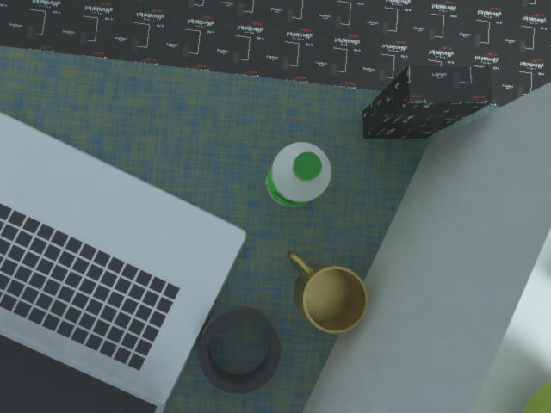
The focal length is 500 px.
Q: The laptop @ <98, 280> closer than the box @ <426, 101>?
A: No.
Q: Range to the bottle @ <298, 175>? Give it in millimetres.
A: 527
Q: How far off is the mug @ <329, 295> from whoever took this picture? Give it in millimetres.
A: 655
